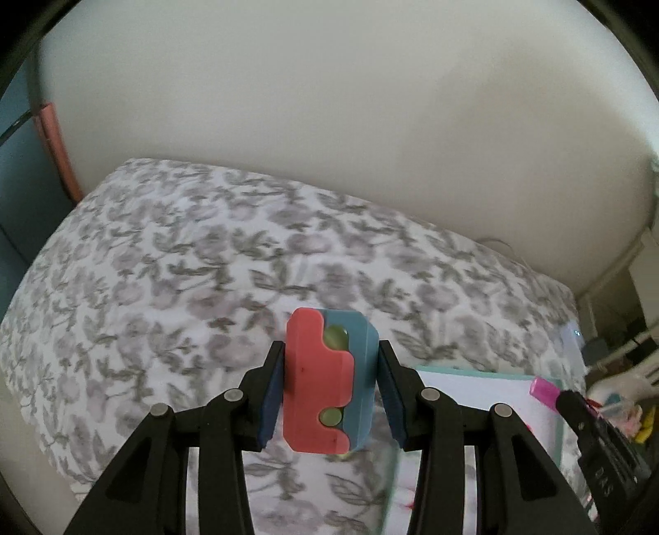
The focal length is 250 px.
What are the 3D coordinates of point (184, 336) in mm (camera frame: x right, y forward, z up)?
(-182, 278, -68)

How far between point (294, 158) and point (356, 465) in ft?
1.672

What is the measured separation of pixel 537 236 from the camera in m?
0.388

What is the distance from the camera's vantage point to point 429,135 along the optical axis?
345 mm

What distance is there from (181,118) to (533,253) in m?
0.861

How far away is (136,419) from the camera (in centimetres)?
20.6

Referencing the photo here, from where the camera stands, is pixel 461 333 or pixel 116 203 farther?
pixel 116 203

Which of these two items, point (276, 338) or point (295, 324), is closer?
point (295, 324)

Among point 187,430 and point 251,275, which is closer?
point 187,430

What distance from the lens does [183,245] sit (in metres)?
0.358

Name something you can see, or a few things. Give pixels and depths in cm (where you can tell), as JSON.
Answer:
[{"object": "floral bedspread", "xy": [198, 255], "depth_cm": 34.9}, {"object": "pink tube", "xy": [545, 389]}, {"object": "tray", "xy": [473, 391], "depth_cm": 27.0}]

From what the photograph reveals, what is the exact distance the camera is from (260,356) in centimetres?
27.9

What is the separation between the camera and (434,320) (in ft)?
1.071

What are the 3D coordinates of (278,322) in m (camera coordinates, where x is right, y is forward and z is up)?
(-0.062, 0.305, -0.048)

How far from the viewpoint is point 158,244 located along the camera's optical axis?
1.166 ft

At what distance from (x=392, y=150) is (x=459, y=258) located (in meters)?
0.221

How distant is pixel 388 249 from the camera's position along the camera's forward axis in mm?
389

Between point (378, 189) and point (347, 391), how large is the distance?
428mm
